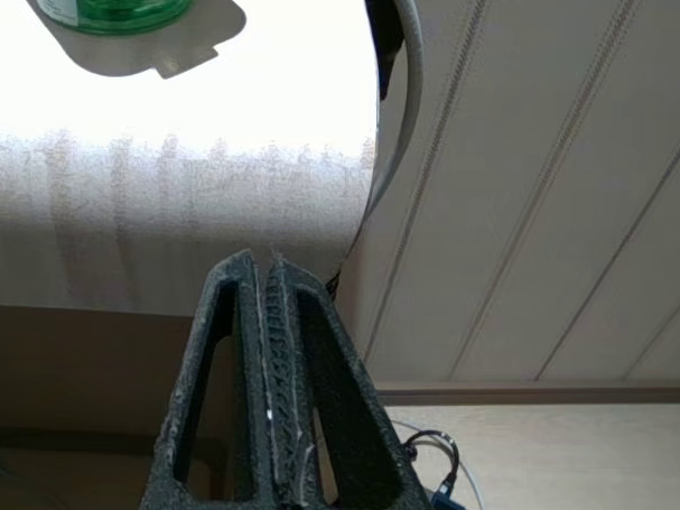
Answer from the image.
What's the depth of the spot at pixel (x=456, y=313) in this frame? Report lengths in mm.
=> 993
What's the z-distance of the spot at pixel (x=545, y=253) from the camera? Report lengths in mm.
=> 911
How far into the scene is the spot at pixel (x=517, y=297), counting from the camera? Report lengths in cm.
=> 97.2
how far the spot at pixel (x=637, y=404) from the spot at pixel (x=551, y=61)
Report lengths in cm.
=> 68.4
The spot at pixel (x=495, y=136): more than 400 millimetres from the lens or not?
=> yes
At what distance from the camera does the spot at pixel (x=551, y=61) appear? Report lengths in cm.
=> 70.5
